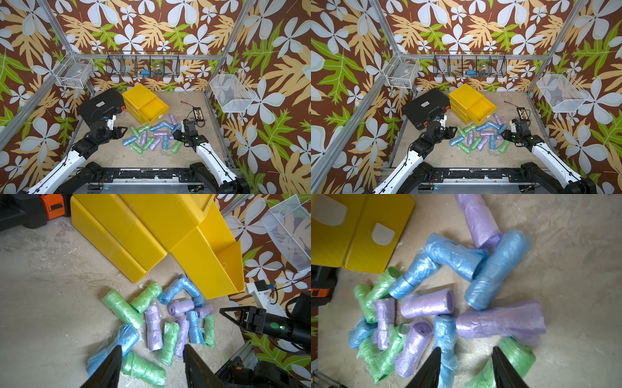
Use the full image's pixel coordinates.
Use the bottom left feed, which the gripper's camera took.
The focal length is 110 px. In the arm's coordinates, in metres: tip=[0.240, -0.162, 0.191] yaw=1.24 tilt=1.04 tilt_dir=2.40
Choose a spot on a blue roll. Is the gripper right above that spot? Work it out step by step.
Blue roll: pixel (124, 338)
Spot straight below the gripper: (107, 347)
Offset right in the image ≈ 0.025 m
Offset up in the image ≈ 0.015 m
Image right, in the arm's axes = (cos(yaw), sin(yaw)) = (cos(1.24), sin(1.24)) = (0.325, 0.946)
Image up, in the arm's axes = (-sin(yaw), cos(yaw)) = (-0.946, 0.325)
Move = offset right × image right + offset up × image up = 0.025 × (0.325, 0.946) + 0.015 × (-0.946, 0.325) = (-0.006, 0.029) m
New position = tip + move = (0.240, -0.162) + (-0.006, 0.029) = (0.234, -0.133) m
Distance to move = √((-0.006)² + 0.029²) = 0.030 m
Lined up (within 0.02 m)? 0.030 ≥ 0.02, so no
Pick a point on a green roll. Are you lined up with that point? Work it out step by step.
Green roll: pixel (142, 370)
Spot straight below the gripper: (107, 347)
Offset right in the image ≈ 0.071 m
Offset up in the image ≈ -0.041 m
Image right, in the arm's axes = (cos(yaw), sin(yaw)) = (cos(1.24), sin(1.24)) = (0.325, 0.946)
Image up, in the arm's axes = (-sin(yaw), cos(yaw)) = (-0.946, 0.325)
Move = offset right × image right + offset up × image up = 0.071 × (0.325, 0.946) + (-0.041) × (-0.946, 0.325) = (0.062, 0.054) m
New position = tip + move = (0.240, -0.162) + (0.062, 0.054) = (0.302, -0.108) m
Distance to move = √(0.062² + 0.054²) = 0.082 m
Lined up (within 0.02 m)? 0.082 ≥ 0.02, so no
